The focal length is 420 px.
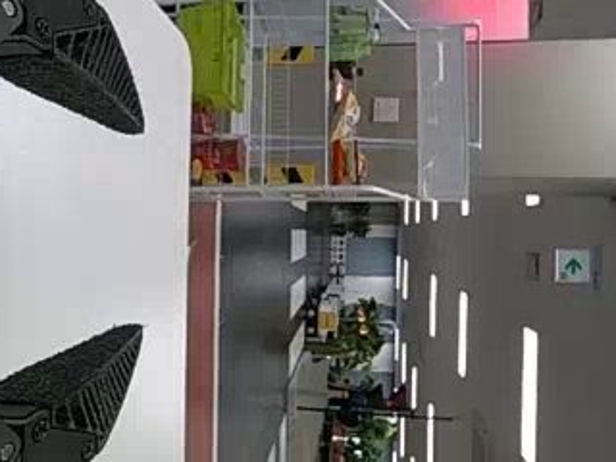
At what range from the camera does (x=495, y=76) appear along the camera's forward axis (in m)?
2.078

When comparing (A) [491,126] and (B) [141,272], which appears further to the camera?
(A) [491,126]

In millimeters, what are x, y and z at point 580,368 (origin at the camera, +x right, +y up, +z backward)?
(2047, -1036, -3127)

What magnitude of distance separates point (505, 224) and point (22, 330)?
201.35 inches

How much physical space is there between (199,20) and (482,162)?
57.11 inches

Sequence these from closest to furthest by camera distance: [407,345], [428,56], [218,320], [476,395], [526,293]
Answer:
1. [428,56]
2. [218,320]
3. [526,293]
4. [476,395]
5. [407,345]

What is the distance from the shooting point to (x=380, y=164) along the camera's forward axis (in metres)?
2.164

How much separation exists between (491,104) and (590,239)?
1622 millimetres

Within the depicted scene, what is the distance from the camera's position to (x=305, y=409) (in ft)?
23.204

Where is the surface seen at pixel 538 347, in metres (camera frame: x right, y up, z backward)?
(2.122, -1.076, -3.843)

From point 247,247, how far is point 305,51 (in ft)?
7.259

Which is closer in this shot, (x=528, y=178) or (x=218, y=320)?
(x=528, y=178)

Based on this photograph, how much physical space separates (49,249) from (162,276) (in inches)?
7.33

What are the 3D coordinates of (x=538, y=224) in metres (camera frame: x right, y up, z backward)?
(2.145, 0.063, -3.886)

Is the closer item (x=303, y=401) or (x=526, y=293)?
(x=526, y=293)

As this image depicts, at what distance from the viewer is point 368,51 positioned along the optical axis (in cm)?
154.3

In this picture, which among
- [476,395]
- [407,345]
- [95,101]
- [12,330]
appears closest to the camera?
[95,101]

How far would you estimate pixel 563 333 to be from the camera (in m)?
3.394

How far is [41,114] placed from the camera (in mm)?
282

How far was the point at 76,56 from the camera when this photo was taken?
0.454 feet

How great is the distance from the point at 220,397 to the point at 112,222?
3.248m

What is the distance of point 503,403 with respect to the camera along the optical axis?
468.4 cm

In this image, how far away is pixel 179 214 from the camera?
517 millimetres
